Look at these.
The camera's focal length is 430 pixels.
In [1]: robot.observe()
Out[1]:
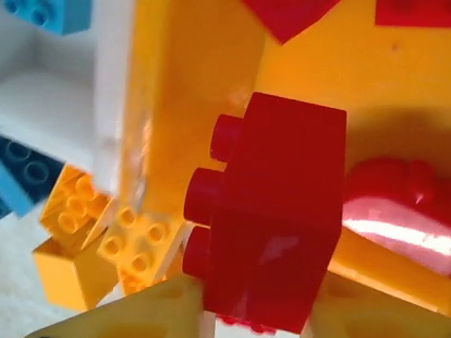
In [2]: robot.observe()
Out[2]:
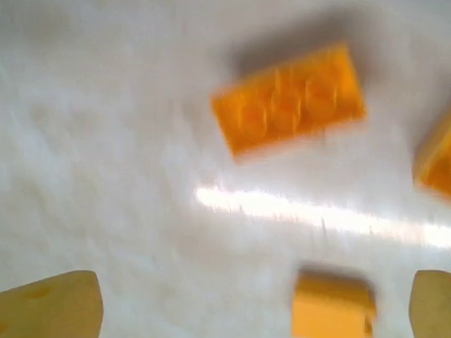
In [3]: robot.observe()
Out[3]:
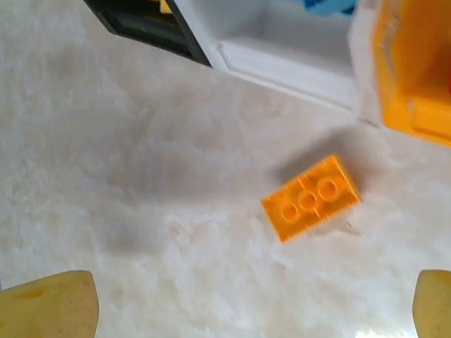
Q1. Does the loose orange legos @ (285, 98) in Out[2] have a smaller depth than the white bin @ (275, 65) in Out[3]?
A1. yes

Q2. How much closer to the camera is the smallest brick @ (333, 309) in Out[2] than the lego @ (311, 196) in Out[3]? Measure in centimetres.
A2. 4.6 cm

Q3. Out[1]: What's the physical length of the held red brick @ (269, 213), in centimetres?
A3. about 4.4 cm

